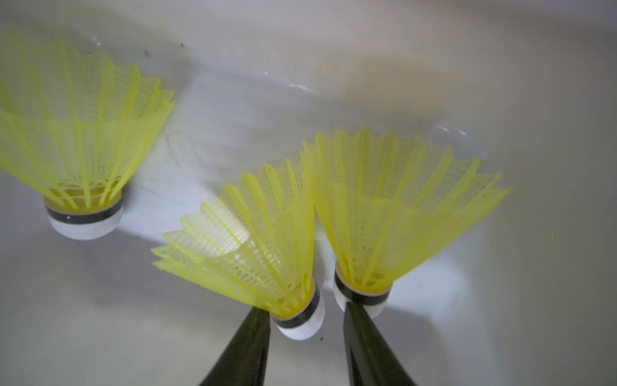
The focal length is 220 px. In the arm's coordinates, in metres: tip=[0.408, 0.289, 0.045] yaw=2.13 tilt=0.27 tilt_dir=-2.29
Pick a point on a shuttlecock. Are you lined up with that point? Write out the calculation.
Shuttlecock: at (84, 114)
Where the gripper would land: (308, 315)
Error right in the picture ~ -0.108 m
Error up in the picture ~ 0.080 m
Picture right, in the arm's axes = (cos(yaw), sin(yaw)) = (cos(2.13), sin(2.13)) = (-0.531, 0.848)
Picture up, in the arm's axes = (-sin(yaw), cos(yaw)) = (-0.848, -0.531)
Move = error right * picture right + error up * picture up = -0.108 * (-0.531, 0.848) + 0.080 * (-0.848, -0.531) = (-0.010, -0.134) m
Goal = tip + move = (0.408, 0.289) + (-0.010, -0.134) = (0.398, 0.155) m
Distance to move = sqrt((-0.010)**2 + (-0.134)**2) = 0.134 m
Lined up (within 0.02 m)? 0.134 >= 0.02, so no
